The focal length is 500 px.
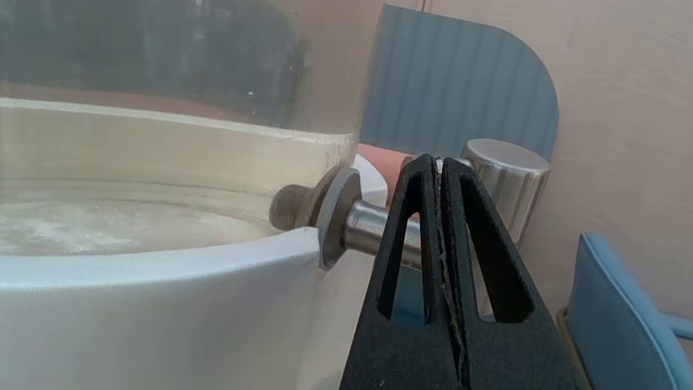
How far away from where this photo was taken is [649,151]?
3.042ft

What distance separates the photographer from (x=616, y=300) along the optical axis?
70.1 centimetres

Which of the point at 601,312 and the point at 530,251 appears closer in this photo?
the point at 601,312

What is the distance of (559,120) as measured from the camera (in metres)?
0.96

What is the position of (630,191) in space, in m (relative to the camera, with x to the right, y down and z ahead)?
(0.572, -0.006, 0.959)

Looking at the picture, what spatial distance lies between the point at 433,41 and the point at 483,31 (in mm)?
99

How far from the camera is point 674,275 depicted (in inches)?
38.32

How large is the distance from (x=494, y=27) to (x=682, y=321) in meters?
0.72

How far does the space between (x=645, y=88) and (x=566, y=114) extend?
0.15m

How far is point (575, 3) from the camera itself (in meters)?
0.90

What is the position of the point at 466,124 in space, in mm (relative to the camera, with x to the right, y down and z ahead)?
(246, -145, 1003)

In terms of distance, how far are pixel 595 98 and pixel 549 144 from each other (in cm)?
12.3

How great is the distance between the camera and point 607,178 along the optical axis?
96.6 centimetres

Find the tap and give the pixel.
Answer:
(508, 177)

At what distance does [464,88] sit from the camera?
98.6cm

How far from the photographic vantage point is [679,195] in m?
0.93
